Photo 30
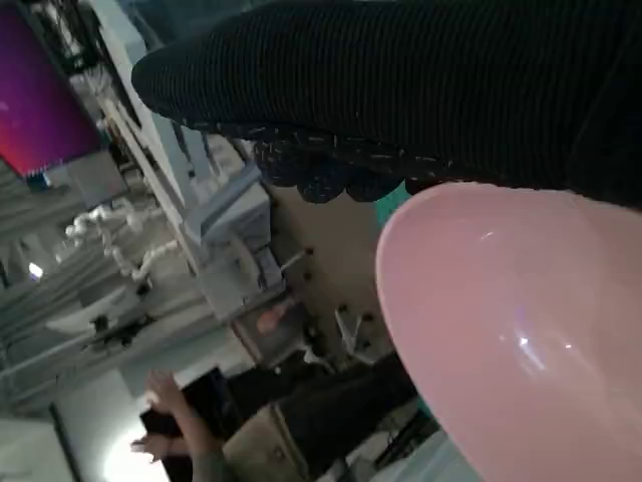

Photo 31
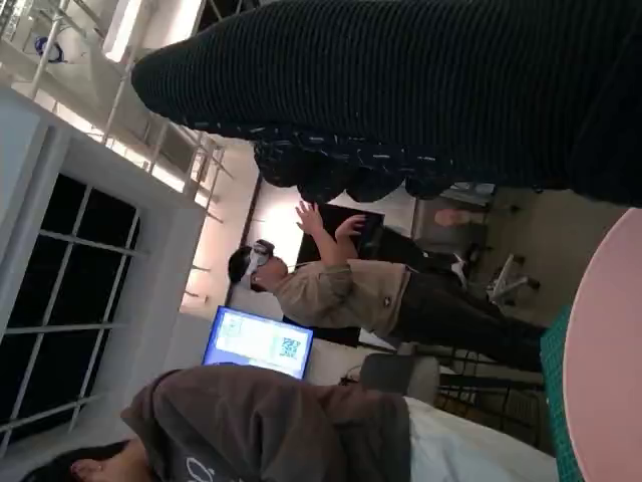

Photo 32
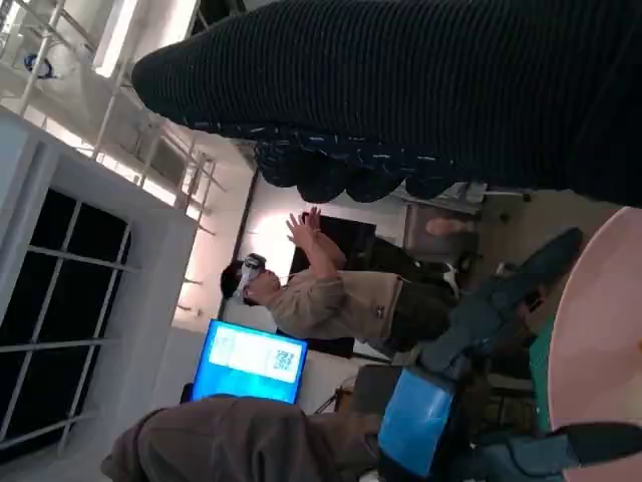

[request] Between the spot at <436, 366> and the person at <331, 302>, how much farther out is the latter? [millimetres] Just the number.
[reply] 1045
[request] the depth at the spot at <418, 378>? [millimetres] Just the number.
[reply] 219
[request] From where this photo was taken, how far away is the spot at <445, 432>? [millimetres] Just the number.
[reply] 208
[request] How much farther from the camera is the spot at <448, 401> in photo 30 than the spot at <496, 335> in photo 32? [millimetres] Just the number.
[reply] 49
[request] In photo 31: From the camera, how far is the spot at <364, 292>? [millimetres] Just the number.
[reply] 1342
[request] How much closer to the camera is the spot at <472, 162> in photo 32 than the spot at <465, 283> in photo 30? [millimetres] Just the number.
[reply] 148
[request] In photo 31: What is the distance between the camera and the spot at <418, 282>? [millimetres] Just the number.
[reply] 1359
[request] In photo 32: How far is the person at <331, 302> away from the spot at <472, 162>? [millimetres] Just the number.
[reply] 1195
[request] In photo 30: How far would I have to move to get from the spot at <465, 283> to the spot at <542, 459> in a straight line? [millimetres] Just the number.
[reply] 103
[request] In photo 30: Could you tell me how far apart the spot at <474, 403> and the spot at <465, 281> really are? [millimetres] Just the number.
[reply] 79
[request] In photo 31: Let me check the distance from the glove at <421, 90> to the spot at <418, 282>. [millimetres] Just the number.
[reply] 1342
